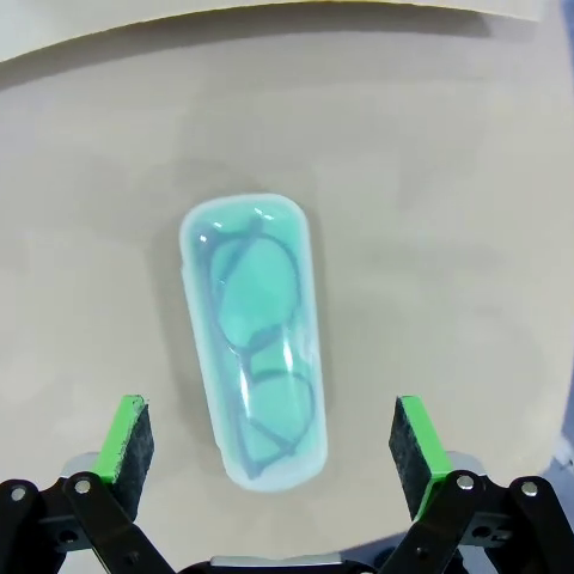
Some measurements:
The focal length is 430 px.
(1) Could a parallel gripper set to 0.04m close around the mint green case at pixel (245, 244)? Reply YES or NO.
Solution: NO
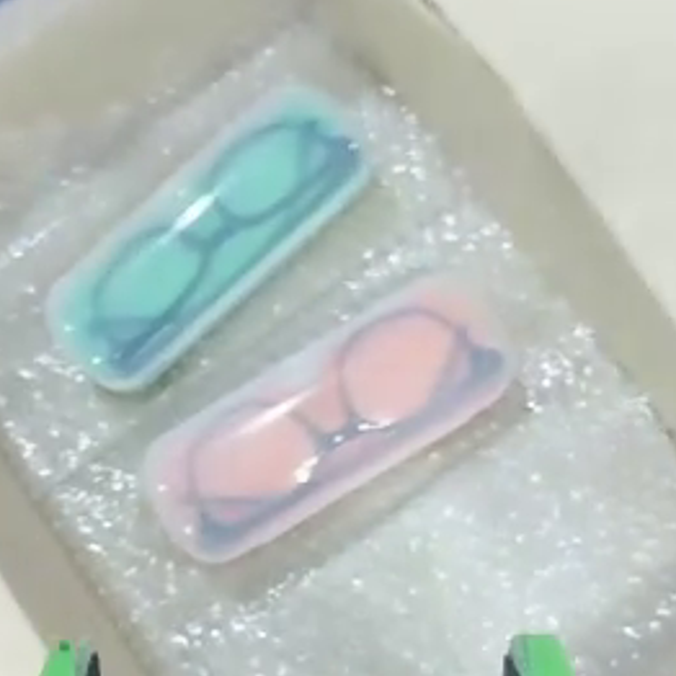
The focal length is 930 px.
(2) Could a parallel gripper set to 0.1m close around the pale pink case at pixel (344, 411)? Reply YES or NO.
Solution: YES
